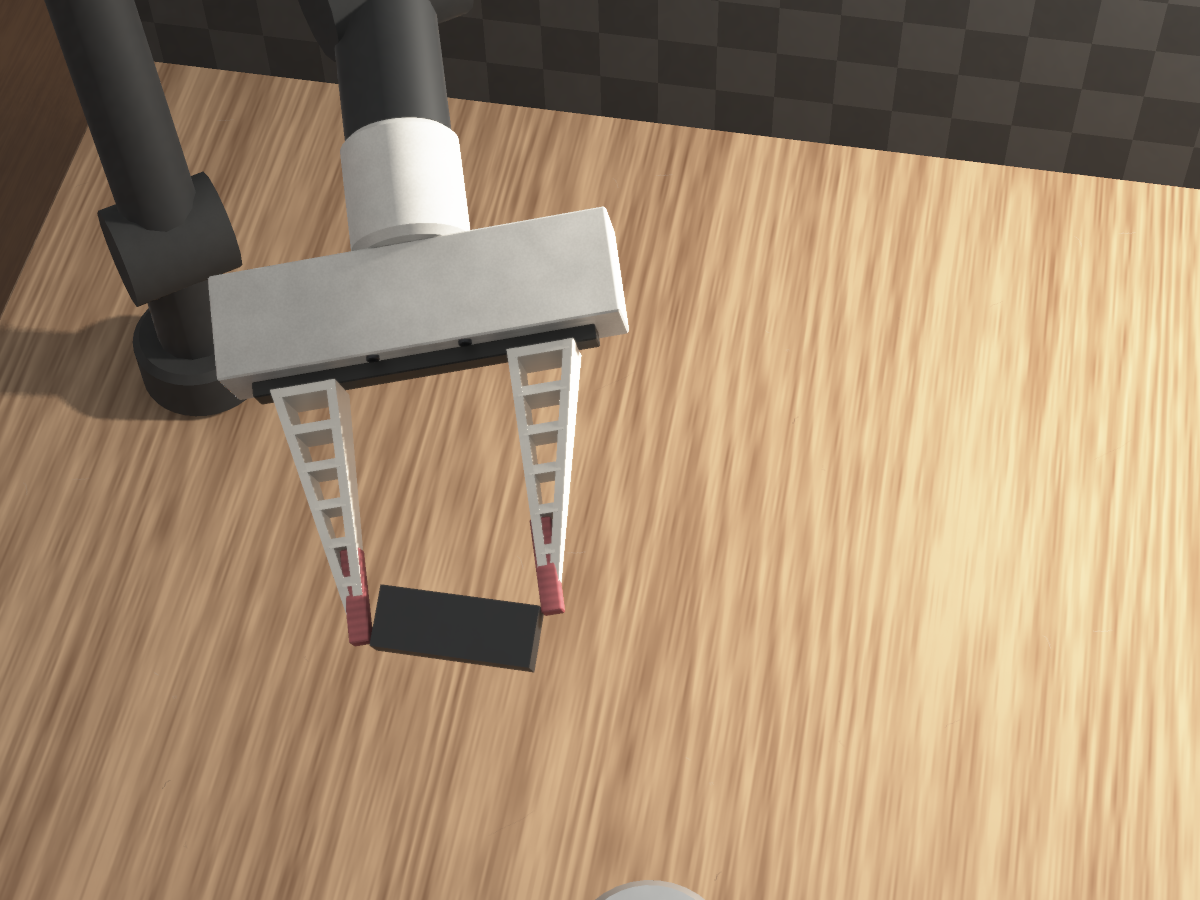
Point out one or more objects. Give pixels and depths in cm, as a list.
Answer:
- block (457, 628): 74.3 cm

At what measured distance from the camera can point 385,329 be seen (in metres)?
0.765

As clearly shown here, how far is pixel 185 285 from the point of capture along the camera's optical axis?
1072 mm

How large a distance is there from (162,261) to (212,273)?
0.030 m

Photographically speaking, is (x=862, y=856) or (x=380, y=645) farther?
(x=862, y=856)

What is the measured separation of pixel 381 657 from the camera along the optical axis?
3.466ft

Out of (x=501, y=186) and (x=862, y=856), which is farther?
(x=501, y=186)

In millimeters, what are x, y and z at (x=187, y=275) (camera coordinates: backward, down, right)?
(-1064, -87, -206)

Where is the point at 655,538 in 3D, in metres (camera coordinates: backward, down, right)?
(-1.094, 0.045, 0.029)

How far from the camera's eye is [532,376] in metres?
1.158

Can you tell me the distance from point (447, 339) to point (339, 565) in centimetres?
8.9

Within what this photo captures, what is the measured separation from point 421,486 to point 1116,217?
429 millimetres

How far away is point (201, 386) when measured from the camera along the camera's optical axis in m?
1.121

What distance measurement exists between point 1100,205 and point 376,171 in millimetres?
582

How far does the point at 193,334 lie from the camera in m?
1.109

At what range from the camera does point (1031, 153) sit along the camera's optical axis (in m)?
1.230

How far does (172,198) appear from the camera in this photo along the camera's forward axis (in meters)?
1.044

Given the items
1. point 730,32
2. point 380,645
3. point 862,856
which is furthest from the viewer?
point 730,32
